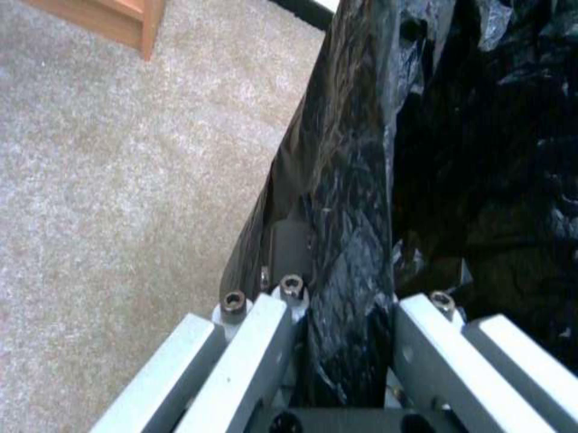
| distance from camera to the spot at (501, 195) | 20.3 centimetres |
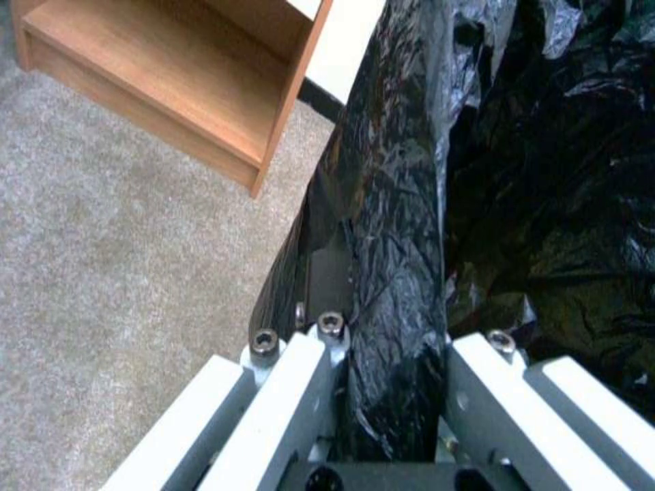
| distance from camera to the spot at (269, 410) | 6.7 centimetres |
